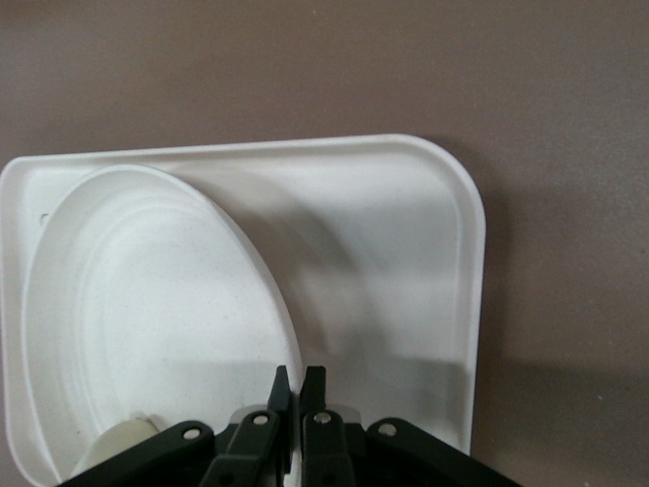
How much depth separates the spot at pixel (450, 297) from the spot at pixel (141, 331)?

6.6 centimetres

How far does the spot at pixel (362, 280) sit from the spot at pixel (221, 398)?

9.7 centimetres

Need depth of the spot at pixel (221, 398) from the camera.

19.7 centimetres

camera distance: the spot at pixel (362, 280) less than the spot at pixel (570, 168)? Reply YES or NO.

NO

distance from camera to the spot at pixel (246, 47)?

18.6 centimetres

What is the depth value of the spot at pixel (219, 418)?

19.8 centimetres

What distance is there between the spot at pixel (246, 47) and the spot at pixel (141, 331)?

15.9 centimetres

